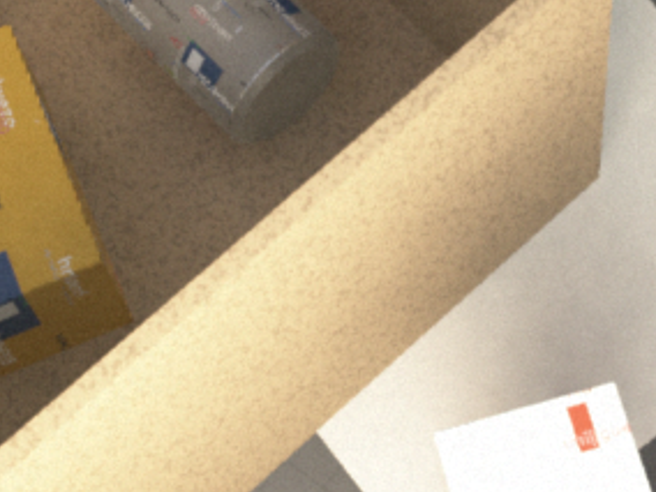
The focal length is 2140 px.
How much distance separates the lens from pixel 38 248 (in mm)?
906

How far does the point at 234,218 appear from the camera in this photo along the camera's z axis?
3.243 feet

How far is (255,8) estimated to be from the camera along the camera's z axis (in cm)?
95.4

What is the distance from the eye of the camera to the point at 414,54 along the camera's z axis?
1010 millimetres

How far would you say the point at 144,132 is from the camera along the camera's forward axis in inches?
39.69

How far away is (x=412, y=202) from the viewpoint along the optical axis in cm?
82.2

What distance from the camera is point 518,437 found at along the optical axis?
0.722 m

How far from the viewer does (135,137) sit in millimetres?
1008

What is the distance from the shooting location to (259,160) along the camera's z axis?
3.273ft
